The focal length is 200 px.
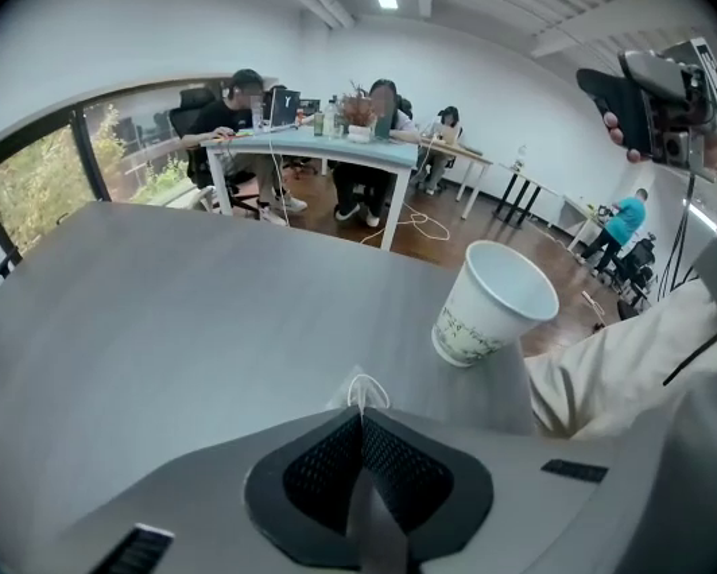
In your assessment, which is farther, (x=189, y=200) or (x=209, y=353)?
(x=189, y=200)

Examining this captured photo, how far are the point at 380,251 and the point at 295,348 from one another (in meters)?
0.167

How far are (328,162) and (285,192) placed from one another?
5.498 feet

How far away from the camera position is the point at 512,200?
3112mm

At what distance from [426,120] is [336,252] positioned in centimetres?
382.9

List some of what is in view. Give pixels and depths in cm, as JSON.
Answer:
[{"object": "light blue desk", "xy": [329, 144], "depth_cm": 80.6}]

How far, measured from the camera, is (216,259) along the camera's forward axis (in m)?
0.221

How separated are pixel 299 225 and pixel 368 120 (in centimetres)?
102.5

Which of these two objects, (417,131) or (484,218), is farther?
(484,218)

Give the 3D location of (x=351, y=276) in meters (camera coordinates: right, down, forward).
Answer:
(-0.008, -0.011, 0.227)

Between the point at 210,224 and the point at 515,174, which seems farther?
the point at 515,174

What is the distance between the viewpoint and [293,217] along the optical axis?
5.734ft

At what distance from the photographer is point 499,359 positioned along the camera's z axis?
171 millimetres

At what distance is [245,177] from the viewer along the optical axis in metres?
1.413

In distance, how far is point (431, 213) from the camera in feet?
7.407

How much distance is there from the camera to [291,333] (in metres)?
0.168

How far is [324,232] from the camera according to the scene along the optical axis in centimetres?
163.2

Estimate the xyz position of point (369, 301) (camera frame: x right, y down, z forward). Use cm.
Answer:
(1.2, 1.4, 20.4)
